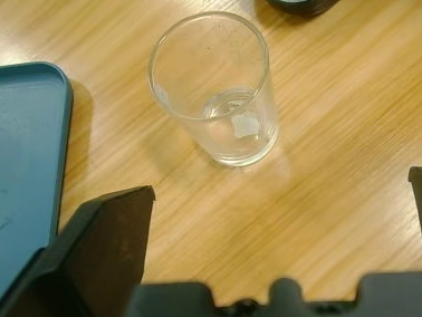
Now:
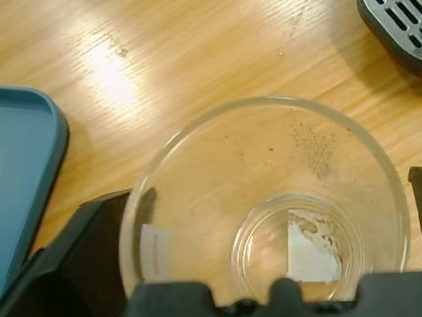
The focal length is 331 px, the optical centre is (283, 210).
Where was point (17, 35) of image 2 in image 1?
[8, 32]
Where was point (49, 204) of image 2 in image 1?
[70, 135]
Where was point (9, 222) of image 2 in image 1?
[43, 152]
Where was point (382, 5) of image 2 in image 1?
out of view
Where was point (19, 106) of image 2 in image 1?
[27, 78]
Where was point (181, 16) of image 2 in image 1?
[132, 0]
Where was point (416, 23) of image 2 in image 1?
out of view
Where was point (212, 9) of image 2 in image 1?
out of view
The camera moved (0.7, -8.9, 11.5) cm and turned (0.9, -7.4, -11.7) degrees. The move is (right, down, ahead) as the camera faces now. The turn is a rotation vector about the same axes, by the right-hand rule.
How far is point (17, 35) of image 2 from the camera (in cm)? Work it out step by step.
Match in image 1: (8, 32)
Lens distortion: too large to triangulate
Depth: about 23.5 cm
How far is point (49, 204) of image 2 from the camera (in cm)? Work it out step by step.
Match in image 1: (70, 135)
Lens distortion: small
With the camera's turn undone = (70, 135) rotated by (-0.9, 7.4, 11.7) degrees = (144, 111)
Disparity in x = 144 - 49 = 95 px
Pixels from centre = 144 - 283 = -139 px
Depth = (focal length * move right - pixels from centre * move ahead) / disparity = (331 * 0.7 - (-139) * 11.5) / 95 = (231.7 - (-1598.5)) / 95 = 1830.2 / 95 = 19.3 cm
